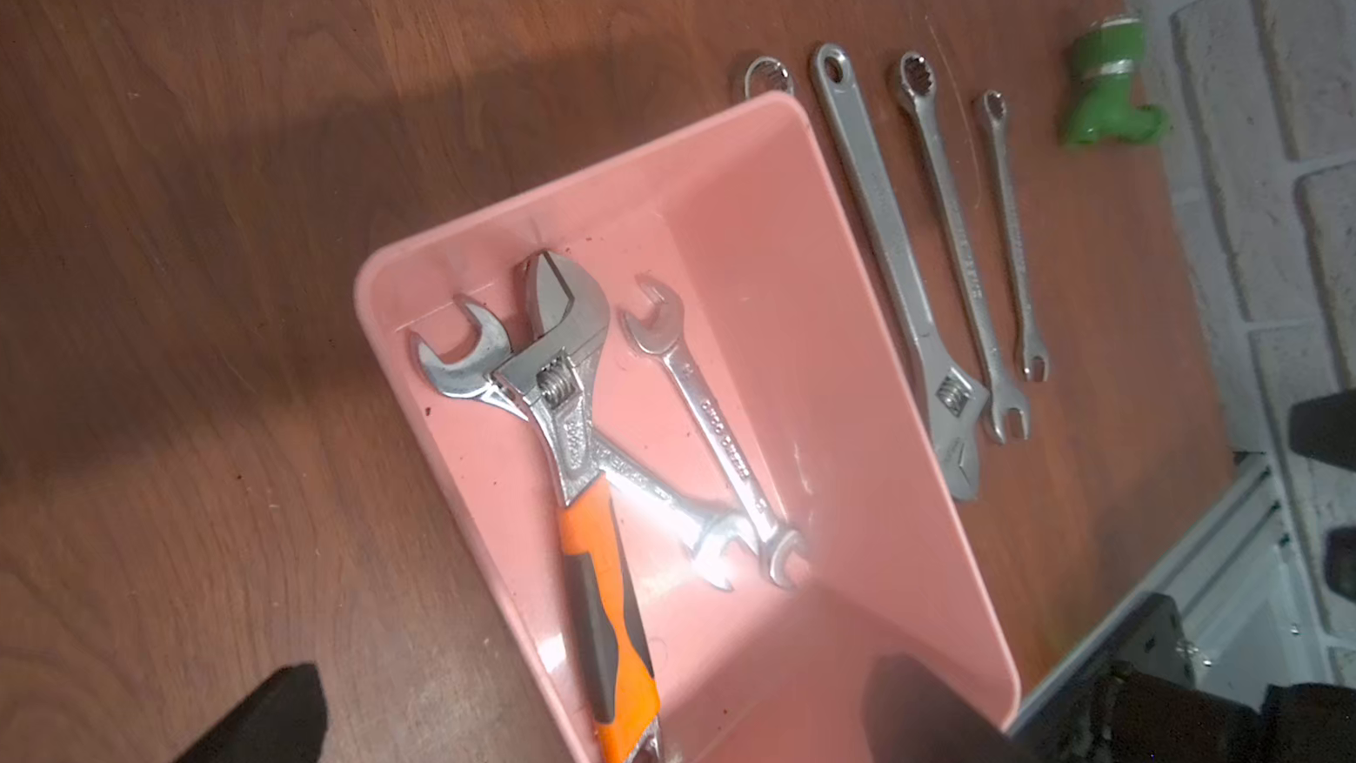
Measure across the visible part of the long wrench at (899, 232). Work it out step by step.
Real size: about 24.6 cm
Edges: (839, 47), (979, 476)
Size in the image = sqrt((979 - 839)^2 + (476 - 47)^2) = 451 px
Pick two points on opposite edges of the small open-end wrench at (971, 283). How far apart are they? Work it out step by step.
Real size: about 21.5 cm
Edges: (910, 52), (1007, 416)
Size in the image = sqrt((1007 - 910)^2 + (416 - 52)^2) = 377 px
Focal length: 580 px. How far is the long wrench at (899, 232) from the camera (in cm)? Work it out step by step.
Distance = focal length * real size / size in the image = 580 * 24.6 / 451 = 31.6 cm
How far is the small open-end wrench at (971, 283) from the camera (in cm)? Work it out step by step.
Distance = focal length * real size / size in the image = 580 * 21.5 / 377 = 33.1 cm
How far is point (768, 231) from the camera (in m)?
0.23
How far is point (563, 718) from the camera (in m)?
0.14
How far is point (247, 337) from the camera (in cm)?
19.5
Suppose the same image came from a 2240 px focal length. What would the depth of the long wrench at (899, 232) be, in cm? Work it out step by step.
Distance = focal length * real size / size in the image = 2240 * 24.6 / 451 = 122.2 cm
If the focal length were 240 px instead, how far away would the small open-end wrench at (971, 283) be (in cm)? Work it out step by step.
Distance = focal length * real size / size in the image = 240 * 21.5 / 377 = 13.7 cm
